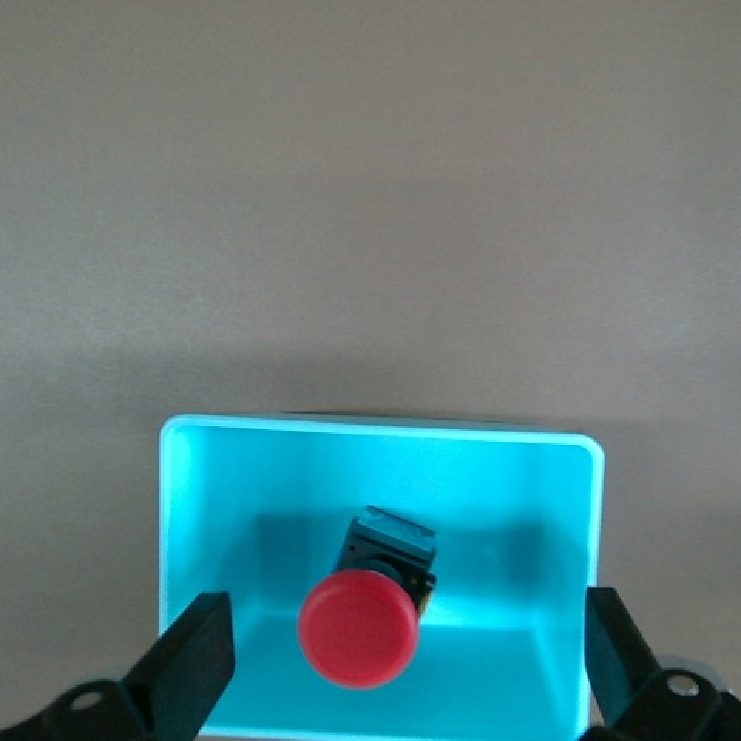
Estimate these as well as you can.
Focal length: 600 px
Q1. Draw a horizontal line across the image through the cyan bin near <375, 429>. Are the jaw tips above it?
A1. No.

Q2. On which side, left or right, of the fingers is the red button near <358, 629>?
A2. The red button near <358, 629>? left.

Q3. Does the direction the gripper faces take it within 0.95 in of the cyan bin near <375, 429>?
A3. No.

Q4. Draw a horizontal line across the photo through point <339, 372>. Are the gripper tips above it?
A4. No.

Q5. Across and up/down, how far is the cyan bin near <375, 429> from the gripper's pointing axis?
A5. Move the gripper 14 mm left and 42 mm up.

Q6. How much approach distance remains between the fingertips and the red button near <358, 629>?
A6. 21 mm ahead.

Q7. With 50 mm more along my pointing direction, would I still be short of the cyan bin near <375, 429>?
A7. No.

